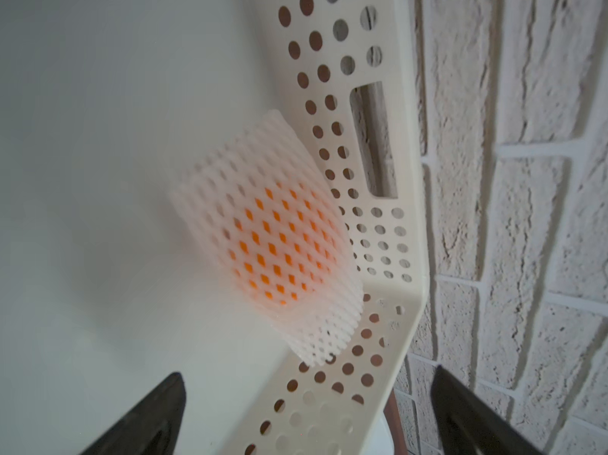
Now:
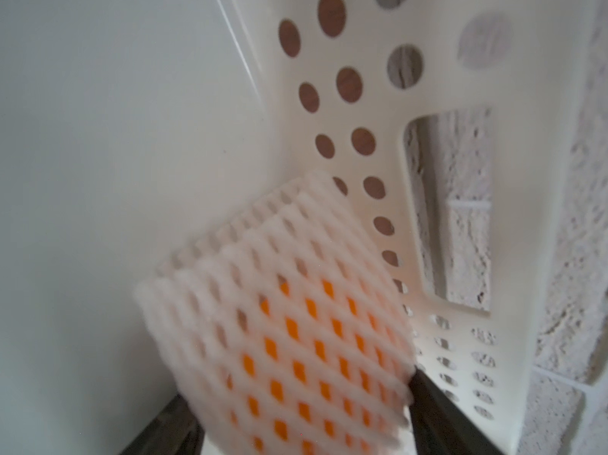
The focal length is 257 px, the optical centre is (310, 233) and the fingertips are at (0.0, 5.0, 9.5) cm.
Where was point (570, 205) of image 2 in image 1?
[450, 155]
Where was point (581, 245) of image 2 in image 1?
[459, 179]
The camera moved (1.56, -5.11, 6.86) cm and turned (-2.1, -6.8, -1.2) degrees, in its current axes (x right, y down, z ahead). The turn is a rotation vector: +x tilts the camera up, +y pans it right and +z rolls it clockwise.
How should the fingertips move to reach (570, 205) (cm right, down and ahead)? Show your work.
In image 1: (450, 155)
Lens distortion: small
Without the rotation = (450, 155) rotated by (2.1, 6.8, 1.2) degrees = (497, 142)
Shift in x = 497 − 570 = -73 px
Pixels from centre = 497 − 310 = 187 px
Depth = (focal length × move right − pixels from centre × move ahead) / shift = (257 × 1.56 − 187 × 6.86) / (-73) = (400.92 − 1282.82) / (-73) = -881.9 / (-73) = 12.1 cm
Right of the camera = (x − centre x) × depth / focal length = (570 − 310) × 12.1 / 257 = 12.2 cm
Down from the camera = (y − centre y) × depth / focal length = (205 − 233) × 12.1 / 257 = -1.3 cm
Offset = (right, down, depth) − fingertips = (12.2, -1.3, 12.1) − (0.0, 5.0, 9.5) = (12.2, -6.3, 2.6) cm
Between the fingers? no
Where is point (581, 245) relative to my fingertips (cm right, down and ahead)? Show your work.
In image 1: (459, 179)
Lens distortion: small, but non-square pixels can throw off triangulation
Estimated depth ≈ 12.4 cm
Right of the camera = (x − centre x) × depth / focal length = (581 − 310) × 12.4 / 257 = 13.1 cm
Down from the camera = (y − centre y) × depth / focal length = (245 − 233) × 12.4 / 257 = 0.6 cm
Offset = (right, down, depth) − fingertips = (13.1, 0.6, 12.4) − (0.0, 5.0, 9.5) = (13.1, -4.4, 2.9) cm
Between the fingers? no
